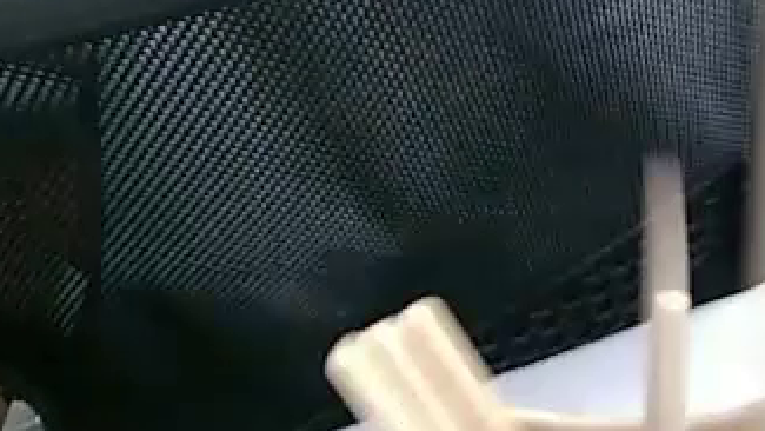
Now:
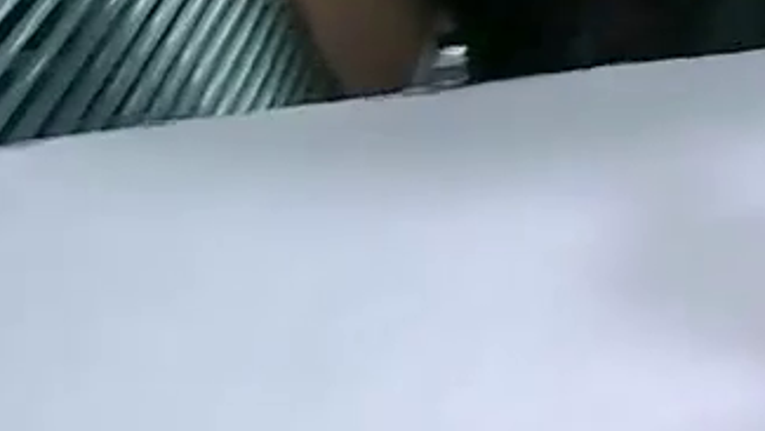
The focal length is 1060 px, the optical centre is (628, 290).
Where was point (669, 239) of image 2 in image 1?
out of view
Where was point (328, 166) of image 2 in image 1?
out of view
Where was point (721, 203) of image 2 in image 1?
out of view
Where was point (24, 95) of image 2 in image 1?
out of view
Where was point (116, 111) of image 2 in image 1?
out of view
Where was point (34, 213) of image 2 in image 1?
out of view
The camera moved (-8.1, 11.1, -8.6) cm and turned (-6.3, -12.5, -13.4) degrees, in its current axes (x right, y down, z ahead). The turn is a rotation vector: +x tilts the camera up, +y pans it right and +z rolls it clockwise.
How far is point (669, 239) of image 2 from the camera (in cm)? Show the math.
Same point in image 1: out of view, so can't triangulate
Depth ≈ 42.0 cm
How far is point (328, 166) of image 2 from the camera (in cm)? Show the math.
Same point in image 1: out of view, so can't triangulate
Depth ≈ 49.5 cm
